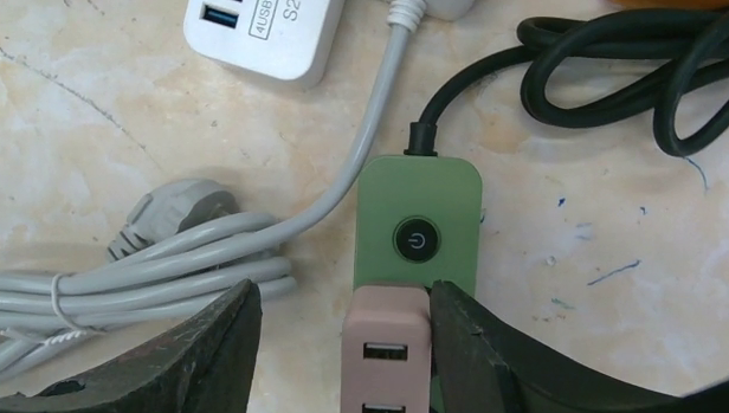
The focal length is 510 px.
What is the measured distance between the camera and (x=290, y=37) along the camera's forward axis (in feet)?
0.596

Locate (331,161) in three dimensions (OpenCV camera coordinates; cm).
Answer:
(-1.4, -1.9, 21.6)

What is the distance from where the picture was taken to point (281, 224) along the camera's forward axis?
185 millimetres

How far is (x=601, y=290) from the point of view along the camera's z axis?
0.720ft

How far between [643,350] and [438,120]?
0.442 ft

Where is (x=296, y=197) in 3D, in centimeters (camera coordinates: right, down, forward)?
(-2.9, -0.4, 21.7)

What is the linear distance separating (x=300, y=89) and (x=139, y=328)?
0.124m

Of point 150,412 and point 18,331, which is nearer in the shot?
point 150,412

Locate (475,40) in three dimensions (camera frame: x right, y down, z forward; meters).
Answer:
(0.045, -0.068, 0.213)

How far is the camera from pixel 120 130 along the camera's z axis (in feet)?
0.706

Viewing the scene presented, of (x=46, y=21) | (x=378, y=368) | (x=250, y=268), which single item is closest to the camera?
(x=378, y=368)

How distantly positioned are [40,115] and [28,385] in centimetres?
11.9

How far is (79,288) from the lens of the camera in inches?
7.29

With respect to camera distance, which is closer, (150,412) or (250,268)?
(150,412)

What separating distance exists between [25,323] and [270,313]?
92 millimetres

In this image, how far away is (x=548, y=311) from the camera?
0.220 metres

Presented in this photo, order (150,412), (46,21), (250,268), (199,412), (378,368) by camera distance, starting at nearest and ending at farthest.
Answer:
(150,412)
(199,412)
(378,368)
(250,268)
(46,21)

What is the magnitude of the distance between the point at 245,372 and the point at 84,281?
0.091 metres

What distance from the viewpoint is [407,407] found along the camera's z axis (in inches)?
5.63

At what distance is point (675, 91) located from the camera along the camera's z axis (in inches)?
6.85

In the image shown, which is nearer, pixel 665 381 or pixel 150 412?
pixel 150 412

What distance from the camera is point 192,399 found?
89mm

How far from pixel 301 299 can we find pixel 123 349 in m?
0.082
